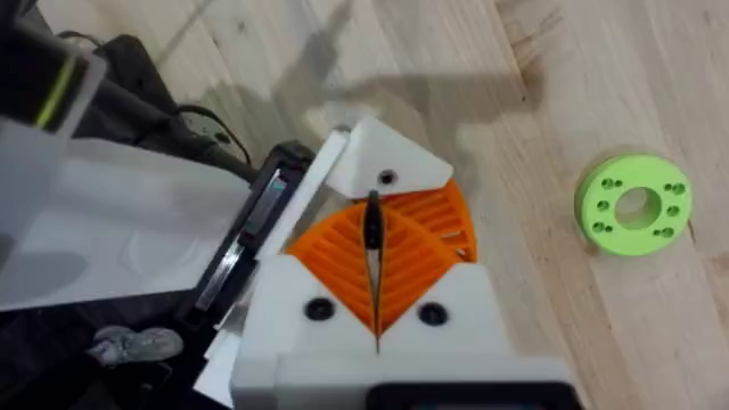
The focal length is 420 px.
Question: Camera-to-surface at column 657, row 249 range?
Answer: 382 millimeters

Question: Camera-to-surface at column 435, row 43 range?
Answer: 351 millimeters

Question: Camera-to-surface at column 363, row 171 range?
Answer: 198 millimeters

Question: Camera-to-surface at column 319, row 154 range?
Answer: 188 millimeters

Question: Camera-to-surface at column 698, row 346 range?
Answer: 402 millimeters

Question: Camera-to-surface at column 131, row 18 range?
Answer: 365 millimeters

